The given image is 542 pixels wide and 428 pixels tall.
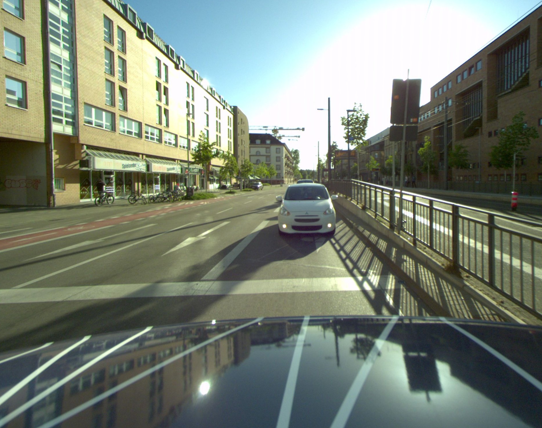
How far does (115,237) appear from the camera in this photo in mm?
9677

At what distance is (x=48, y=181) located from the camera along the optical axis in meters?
20.0

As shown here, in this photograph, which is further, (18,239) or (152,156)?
(152,156)

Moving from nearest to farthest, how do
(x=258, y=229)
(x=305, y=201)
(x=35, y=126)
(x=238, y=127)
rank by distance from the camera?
(x=305, y=201) < (x=258, y=229) < (x=35, y=126) < (x=238, y=127)

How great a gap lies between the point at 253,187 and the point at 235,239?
149 feet

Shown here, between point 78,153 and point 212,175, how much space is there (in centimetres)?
3013

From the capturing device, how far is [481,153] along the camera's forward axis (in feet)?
117

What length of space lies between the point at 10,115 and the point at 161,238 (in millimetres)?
15830

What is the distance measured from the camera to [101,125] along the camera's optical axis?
2535cm

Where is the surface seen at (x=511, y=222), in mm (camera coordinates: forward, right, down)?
(8290, 8557, 357)

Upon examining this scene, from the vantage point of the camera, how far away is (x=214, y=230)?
9731mm

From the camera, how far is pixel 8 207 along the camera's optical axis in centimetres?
1990

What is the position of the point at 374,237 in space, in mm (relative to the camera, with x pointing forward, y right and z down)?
(6888, 2839, 635)

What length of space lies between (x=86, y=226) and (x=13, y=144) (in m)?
12.8

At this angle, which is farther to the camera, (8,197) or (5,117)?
(8,197)

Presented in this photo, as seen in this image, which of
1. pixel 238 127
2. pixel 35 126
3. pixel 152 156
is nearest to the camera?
pixel 35 126

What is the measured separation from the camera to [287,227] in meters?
7.06

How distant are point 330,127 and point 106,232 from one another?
20971 mm

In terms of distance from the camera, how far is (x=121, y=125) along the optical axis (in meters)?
26.8

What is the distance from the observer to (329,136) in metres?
25.3

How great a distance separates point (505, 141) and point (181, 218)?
20.5m

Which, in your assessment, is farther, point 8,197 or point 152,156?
point 152,156

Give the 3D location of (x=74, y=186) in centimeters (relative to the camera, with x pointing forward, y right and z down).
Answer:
(2270, -1495, -229)
